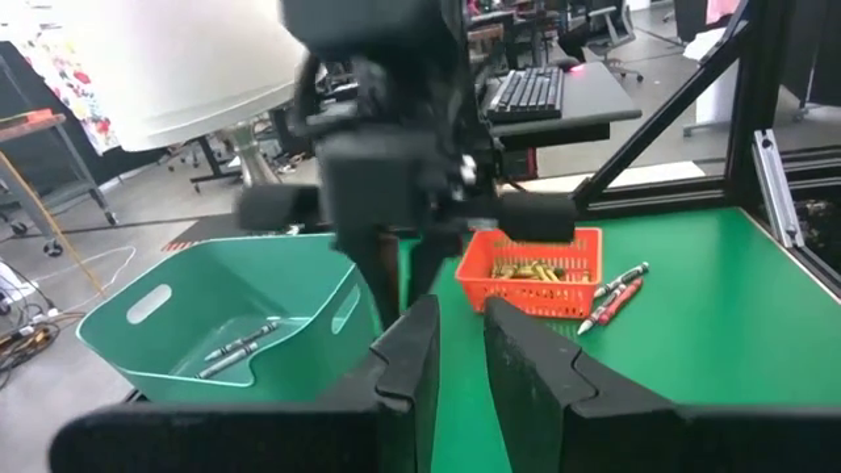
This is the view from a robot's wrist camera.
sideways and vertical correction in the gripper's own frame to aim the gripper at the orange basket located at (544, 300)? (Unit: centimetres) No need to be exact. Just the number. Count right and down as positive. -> (+12, +16)
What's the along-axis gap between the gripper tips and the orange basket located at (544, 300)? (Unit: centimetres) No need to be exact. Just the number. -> 31
